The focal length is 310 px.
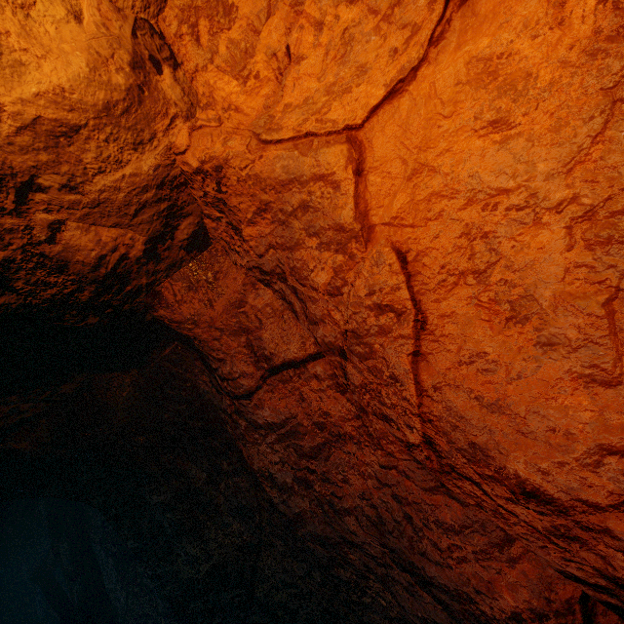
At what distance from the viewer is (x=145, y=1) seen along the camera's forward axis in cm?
168

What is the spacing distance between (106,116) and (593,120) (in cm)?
217

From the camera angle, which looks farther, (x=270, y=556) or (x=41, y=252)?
(x=270, y=556)

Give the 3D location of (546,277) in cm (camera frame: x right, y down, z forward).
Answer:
(100, -15, 133)

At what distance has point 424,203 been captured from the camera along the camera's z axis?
1.53m

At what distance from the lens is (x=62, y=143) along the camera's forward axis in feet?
5.12

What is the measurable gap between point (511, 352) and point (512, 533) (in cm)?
87

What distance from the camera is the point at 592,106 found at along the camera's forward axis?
3.93 ft

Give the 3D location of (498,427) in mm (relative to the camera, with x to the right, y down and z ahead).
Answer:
(829, 513, 1386)

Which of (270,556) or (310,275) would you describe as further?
(270,556)

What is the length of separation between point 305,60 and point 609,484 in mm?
2493

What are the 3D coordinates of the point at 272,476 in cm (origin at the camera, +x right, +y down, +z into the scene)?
(-33, 139, 265)

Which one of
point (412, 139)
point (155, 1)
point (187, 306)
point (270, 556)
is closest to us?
point (412, 139)

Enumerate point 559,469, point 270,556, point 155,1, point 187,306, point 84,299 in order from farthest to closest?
point 270,556
point 187,306
point 84,299
point 155,1
point 559,469

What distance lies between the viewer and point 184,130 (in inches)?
72.0

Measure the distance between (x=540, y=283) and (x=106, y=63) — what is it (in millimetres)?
2269

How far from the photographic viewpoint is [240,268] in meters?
2.46

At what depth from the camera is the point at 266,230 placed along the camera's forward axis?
2.13 m

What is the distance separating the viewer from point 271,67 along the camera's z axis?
190 centimetres

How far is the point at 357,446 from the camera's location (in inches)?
80.3

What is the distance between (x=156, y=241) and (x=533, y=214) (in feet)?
7.20

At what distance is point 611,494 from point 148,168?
2.67 metres

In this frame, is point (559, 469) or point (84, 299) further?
point (84, 299)
